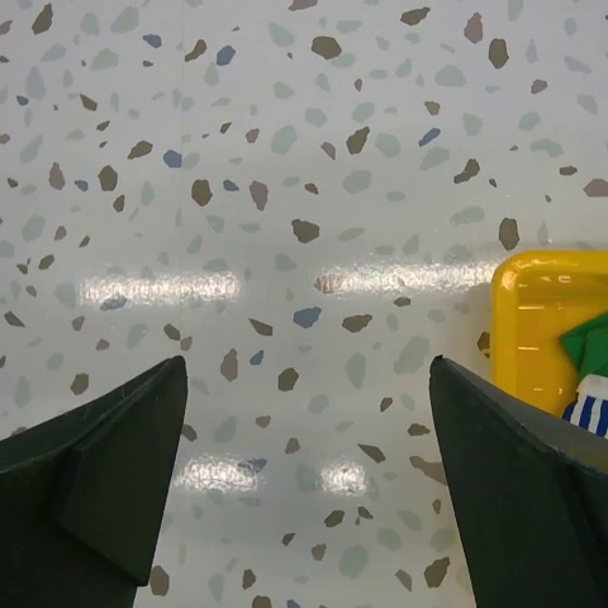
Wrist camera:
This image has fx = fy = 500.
**Question:** Which vertical rule-of-thirds line is the green cloth @ (601, 347) farther from: right or left?
**Answer:** Left.

**Question:** Where, left or right, would the green cloth @ (601, 347) be in a top-bottom flipped copy of the picture?
**Answer:** Right.

**Question:** If this image were split down the middle into two tiles, which tile would lack the part of the yellow tray @ (547, 291), left or right?
**Answer:** Left.

